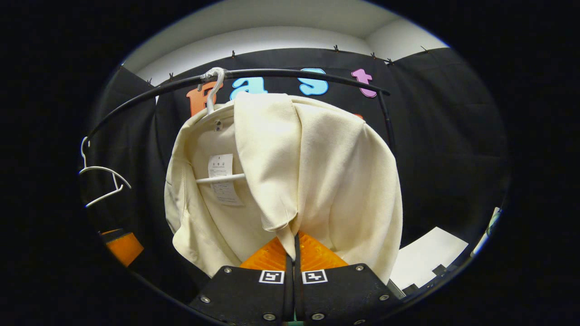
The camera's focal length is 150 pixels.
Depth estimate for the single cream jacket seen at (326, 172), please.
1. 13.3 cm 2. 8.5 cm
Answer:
1
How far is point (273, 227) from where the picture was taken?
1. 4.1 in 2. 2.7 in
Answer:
1
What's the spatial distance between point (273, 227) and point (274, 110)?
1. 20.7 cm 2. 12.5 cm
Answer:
2
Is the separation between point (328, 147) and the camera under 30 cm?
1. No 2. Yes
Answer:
2
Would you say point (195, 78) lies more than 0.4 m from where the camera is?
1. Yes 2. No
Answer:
2
